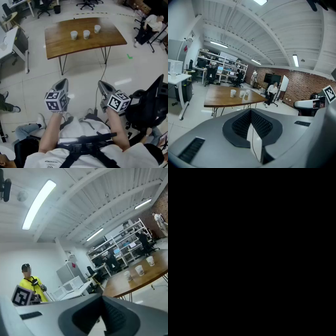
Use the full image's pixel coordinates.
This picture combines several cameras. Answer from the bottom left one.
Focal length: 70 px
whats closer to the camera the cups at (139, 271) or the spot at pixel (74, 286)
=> For the cups at (139, 271) versus the spot at pixel (74, 286), closer to the camera is the cups at (139, 271).
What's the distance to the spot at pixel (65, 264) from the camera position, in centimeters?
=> Looking through the camera, the spot at pixel (65, 264) is about 205.4 centimeters away.
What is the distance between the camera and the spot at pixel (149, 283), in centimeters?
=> Relative to the camera, the spot at pixel (149, 283) sits at a depth of 33.3 centimeters.
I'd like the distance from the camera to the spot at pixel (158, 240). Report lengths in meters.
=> In camera coordinates, the spot at pixel (158, 240) has a depth of 3.106 meters.
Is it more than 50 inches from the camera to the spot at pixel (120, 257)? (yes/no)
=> Yes.
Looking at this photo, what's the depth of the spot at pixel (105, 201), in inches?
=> Seen from the camera, the spot at pixel (105, 201) lies at a depth of 90.5 inches.
